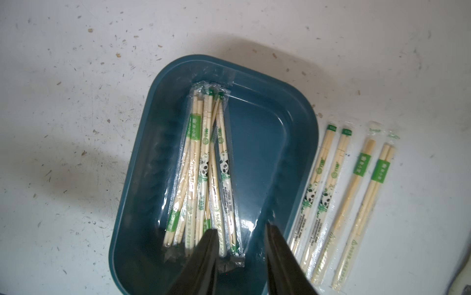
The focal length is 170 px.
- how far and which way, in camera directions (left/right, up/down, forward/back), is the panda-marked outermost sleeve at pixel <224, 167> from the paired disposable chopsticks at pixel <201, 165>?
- 0.029 metres right / 0.003 metres down / 0.007 metres forward
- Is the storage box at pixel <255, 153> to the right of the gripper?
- yes
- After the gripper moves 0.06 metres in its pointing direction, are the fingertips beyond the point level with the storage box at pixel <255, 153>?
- no
